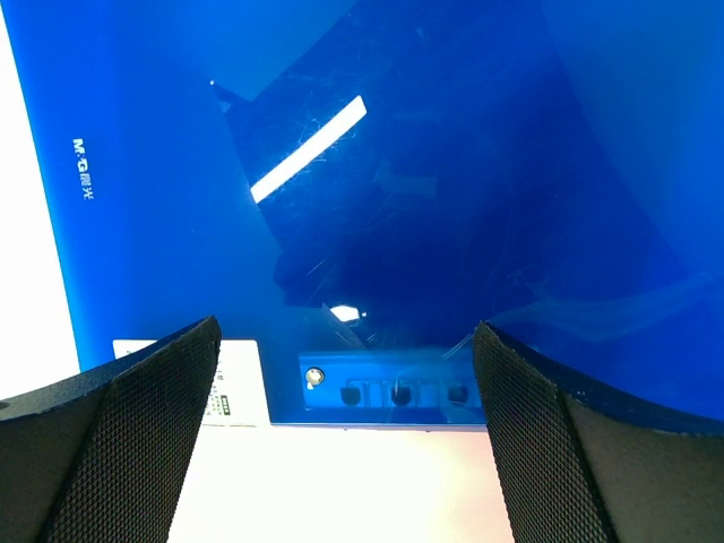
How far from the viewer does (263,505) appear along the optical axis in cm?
23.5

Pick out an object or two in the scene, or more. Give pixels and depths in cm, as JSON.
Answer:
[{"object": "pink sheet", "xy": [362, 487], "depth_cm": 22.2}, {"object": "folder", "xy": [453, 170], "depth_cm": 16.5}]

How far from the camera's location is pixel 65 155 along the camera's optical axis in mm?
186

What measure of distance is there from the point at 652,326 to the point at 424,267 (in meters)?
0.092

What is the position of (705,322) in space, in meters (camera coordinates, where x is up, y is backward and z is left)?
(-0.019, -0.168, -0.133)

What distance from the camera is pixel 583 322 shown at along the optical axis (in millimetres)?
175

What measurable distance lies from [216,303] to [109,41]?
4.40 inches

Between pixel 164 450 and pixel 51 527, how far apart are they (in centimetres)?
3.6

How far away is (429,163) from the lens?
0.166 meters

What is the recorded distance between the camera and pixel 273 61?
0.164 meters

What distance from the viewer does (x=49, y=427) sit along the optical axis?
0.227ft

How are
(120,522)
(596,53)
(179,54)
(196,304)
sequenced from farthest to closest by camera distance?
(196,304), (179,54), (596,53), (120,522)

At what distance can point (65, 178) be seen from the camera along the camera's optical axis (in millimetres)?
189

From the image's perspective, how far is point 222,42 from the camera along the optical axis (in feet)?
0.539

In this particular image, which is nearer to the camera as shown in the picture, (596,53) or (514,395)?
(514,395)

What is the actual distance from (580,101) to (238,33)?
12.6 cm

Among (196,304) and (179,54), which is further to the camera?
(196,304)

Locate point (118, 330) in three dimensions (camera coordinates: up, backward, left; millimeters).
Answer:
(-26, -204, 112)
